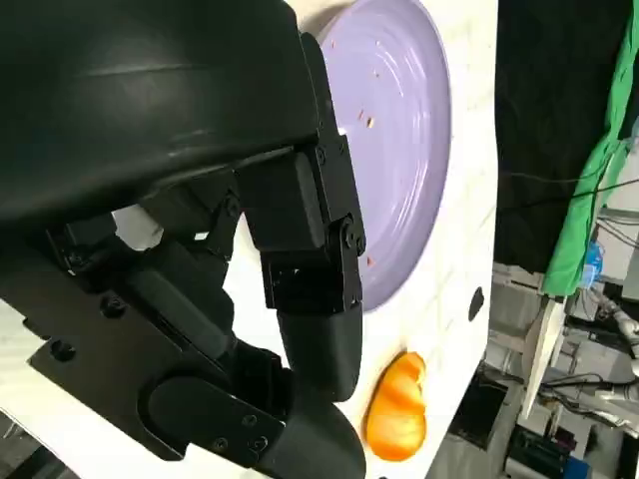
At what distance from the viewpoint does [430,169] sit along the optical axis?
0.343 metres

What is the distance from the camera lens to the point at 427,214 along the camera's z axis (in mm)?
345

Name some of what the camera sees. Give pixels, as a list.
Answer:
- purple plate [399,131]

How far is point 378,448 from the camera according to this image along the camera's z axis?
401mm

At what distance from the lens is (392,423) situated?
1.296 feet

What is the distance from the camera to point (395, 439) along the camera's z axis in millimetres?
395

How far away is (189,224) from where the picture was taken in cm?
14.9
